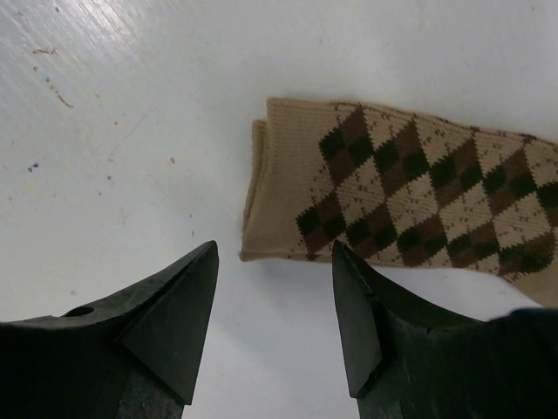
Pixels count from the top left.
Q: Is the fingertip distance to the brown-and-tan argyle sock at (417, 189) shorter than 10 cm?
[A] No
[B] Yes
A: [B]
